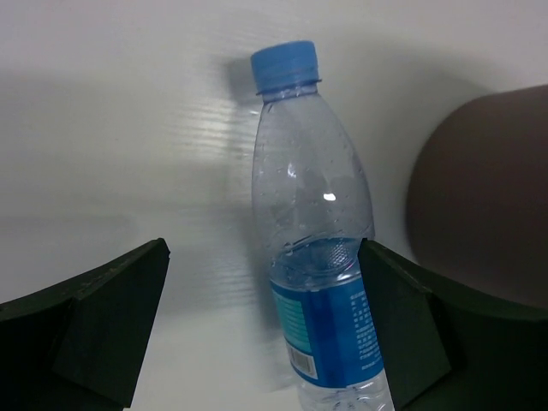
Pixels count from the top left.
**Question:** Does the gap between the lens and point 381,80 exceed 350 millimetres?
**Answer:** no

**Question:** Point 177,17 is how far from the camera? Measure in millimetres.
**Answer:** 172 millimetres

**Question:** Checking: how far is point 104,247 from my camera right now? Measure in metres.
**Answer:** 0.182 metres

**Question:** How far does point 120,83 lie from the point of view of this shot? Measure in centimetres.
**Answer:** 16.9 centimetres

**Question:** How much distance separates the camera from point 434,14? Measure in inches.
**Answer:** 8.8 inches

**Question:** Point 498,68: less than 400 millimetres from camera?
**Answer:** yes

